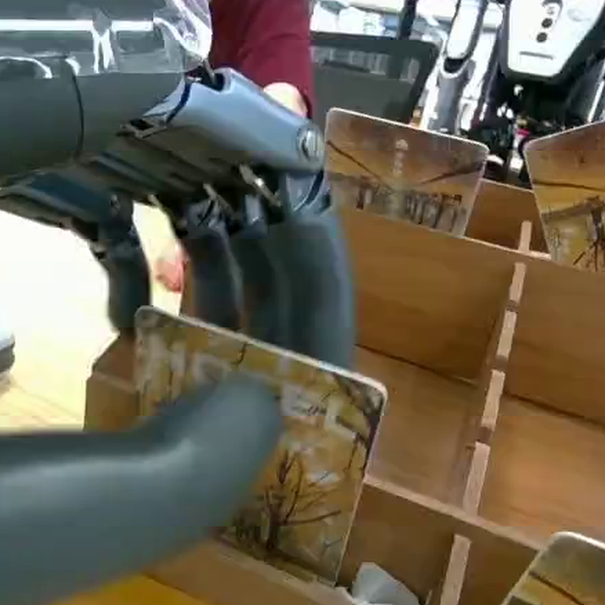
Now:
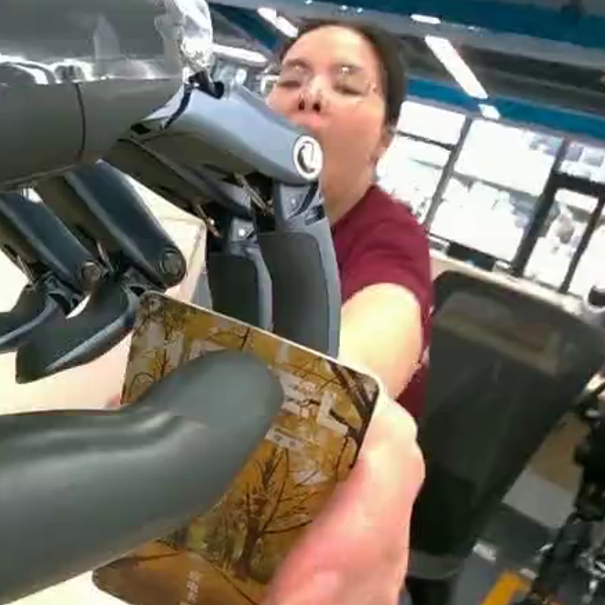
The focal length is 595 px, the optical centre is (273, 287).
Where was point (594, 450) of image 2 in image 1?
hidden
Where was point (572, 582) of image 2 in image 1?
hidden
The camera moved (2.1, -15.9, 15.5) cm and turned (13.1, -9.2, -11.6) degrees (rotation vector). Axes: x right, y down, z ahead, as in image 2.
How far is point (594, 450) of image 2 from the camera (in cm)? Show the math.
Match in image 1: hidden, so can't triangulate
Depth ≈ 170.9 cm
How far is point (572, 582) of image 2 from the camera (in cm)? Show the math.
Match in image 1: hidden, so can't triangulate
Depth ≈ 182.8 cm
